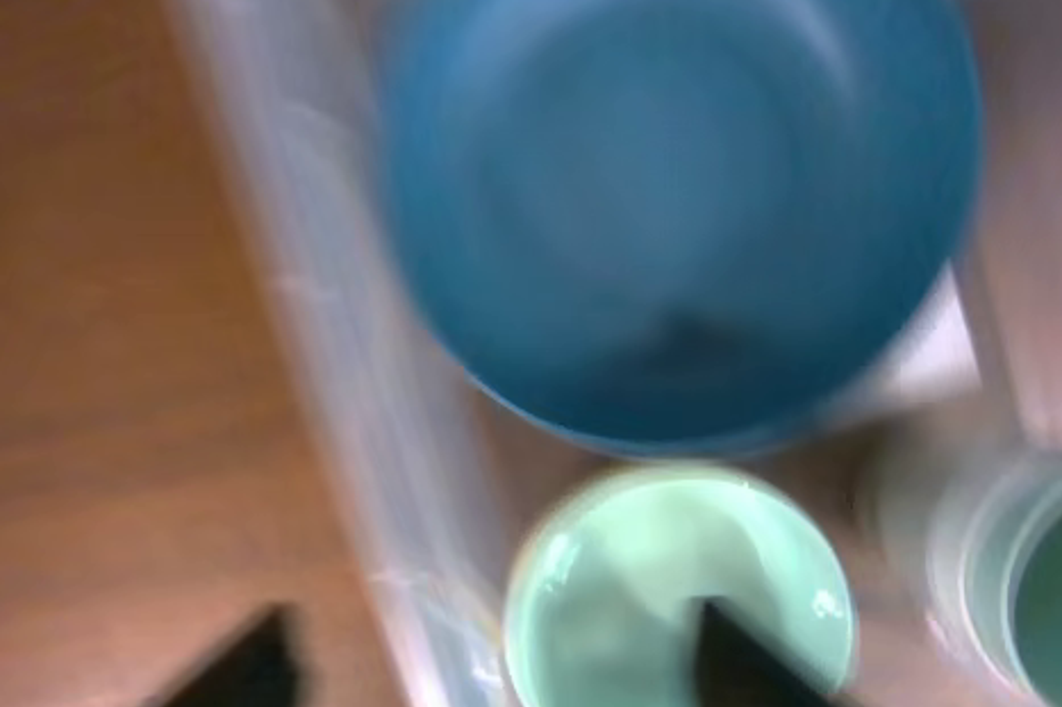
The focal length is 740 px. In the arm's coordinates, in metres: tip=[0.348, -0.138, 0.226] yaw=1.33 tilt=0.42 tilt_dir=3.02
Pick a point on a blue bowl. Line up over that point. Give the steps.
Blue bowl: pixel (685, 135)
Spot straight below the gripper: (528, 433)
Error right in the picture: about 0.063 m
Error up in the picture: about 0.126 m
Picture right, in the arm's axes = (cos(yaw), sin(yaw)) = (cos(1.33), sin(1.33)) = (0.238, 0.971)
Picture up, in the arm's axes = (-sin(yaw), cos(yaw)) = (-0.971, 0.238)
Move = error right * picture right + error up * picture up = 0.063 * (0.238, 0.971) + 0.126 * (-0.971, 0.238) = (-0.107, 0.091) m
Goal = tip + move = (0.348, -0.138) + (-0.107, 0.091) = (0.241, -0.047) m
Length of the move = sqrt((-0.107)^2 + 0.091^2) = 0.140 m
Already lined up (within 0.02 m)? 0.140 >= 0.02, so no
